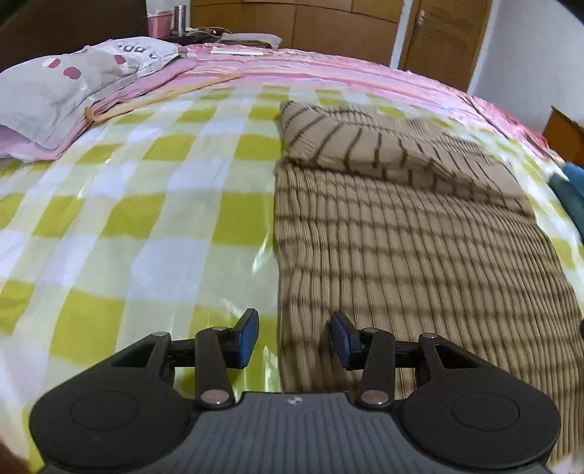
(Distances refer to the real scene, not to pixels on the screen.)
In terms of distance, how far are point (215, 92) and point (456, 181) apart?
46.2 centimetres

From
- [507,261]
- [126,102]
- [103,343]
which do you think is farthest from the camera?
[126,102]

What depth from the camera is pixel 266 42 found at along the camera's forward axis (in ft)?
3.41

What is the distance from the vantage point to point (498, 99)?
72.47 inches

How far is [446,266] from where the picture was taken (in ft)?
0.66

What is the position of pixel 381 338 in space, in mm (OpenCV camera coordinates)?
(32, 32, 93)

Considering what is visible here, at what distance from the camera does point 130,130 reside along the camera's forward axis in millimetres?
312

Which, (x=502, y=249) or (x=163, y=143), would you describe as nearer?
(x=502, y=249)

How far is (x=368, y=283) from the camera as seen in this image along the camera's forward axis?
18.5cm

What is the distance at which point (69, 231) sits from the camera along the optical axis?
0.636ft

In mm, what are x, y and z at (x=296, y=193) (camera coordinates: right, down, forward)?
(2, -50, 229)

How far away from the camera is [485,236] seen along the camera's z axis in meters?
0.23

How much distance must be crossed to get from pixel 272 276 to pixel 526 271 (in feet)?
0.86

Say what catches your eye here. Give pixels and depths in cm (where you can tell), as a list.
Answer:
- yellow-and-white checked bedspread (146, 219): 21.1 cm
- grey pillow (62, 88)

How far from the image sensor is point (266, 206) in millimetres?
227

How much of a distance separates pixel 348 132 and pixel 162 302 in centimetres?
26.4

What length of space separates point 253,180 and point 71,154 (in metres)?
0.28

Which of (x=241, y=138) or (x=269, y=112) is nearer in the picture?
(x=241, y=138)
